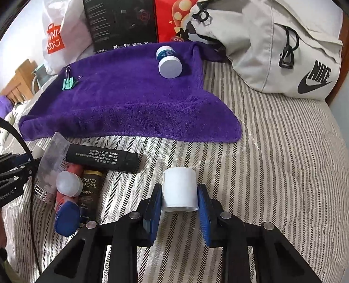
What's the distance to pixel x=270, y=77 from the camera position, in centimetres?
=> 16.4
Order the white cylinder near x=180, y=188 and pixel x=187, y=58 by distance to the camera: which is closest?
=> white cylinder near x=180, y=188
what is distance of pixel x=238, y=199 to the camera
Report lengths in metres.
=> 0.114
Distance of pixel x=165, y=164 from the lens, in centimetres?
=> 13.9
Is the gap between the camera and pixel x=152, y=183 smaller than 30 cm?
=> yes
